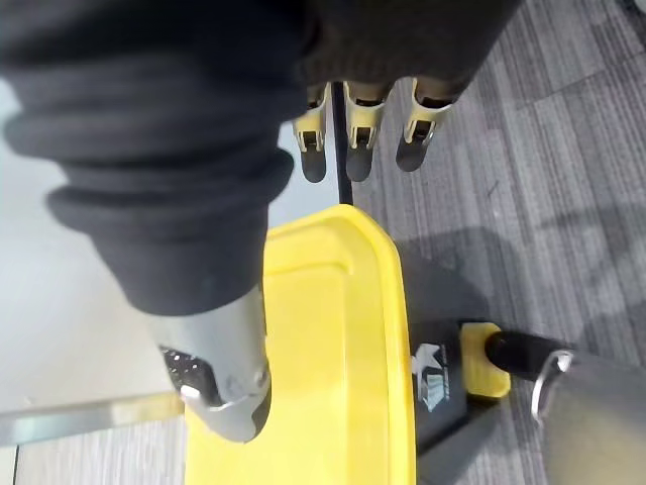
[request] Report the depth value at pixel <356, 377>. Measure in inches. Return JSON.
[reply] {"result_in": 10.4}
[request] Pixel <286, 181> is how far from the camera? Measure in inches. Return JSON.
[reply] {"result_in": 2.5}
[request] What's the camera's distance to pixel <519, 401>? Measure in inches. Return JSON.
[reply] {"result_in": 20.2}
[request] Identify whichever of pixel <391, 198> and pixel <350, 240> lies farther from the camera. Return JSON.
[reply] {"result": "pixel <391, 198>"}
